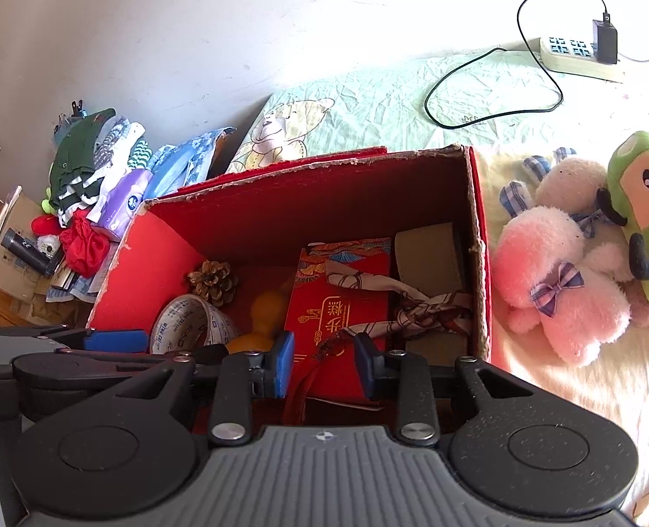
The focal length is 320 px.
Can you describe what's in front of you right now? My gripper is reaching toward an open red box that holds a pine cone, a roll of tape, some orange-yellow rounded items, a red packet with gold printing and a plaid ribbon. Plush toys sit to the right on a light-coloured cloth, and a pile of cloth and other odds and ends is on the left. Behind the box there is a pale green sheet with a black cable and a power strip on it.
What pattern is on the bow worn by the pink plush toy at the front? The bow has a plaid pattern.
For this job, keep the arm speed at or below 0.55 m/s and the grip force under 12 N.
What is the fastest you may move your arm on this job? I may move my arm at up to 0.55 m/s.
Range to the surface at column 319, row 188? 20.5cm
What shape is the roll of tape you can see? A hollow ring, like a short cylinder
